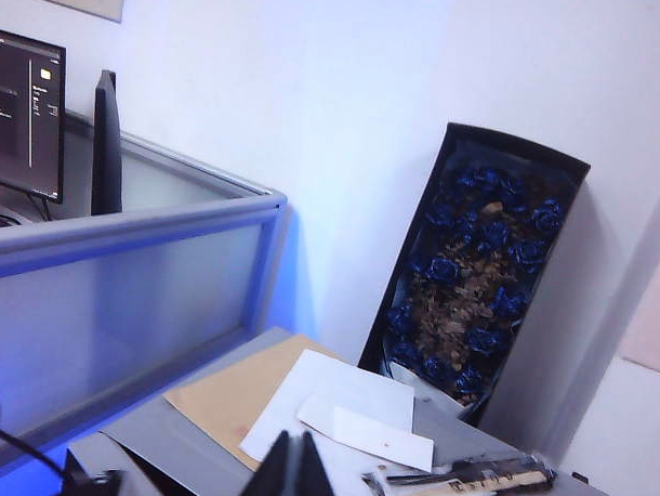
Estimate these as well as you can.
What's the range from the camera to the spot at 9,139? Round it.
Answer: Approximately 115 cm.
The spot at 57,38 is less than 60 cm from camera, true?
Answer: Nope
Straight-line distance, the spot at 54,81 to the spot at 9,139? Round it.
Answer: Approximately 20 cm.
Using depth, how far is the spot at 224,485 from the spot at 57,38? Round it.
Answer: My estimate is 124 cm.
